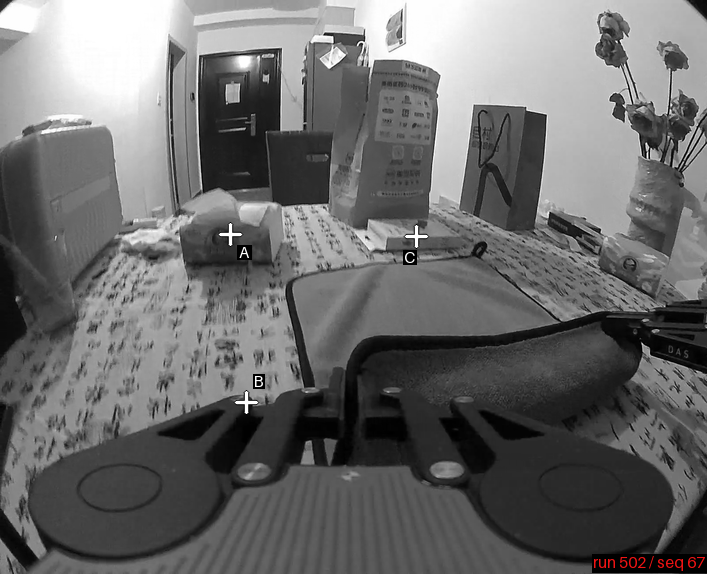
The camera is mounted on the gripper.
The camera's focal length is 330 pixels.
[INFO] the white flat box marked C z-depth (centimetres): 48.7
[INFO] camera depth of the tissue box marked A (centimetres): 40.7
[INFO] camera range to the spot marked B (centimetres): 9.0
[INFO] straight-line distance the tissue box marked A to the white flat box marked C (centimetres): 26.8
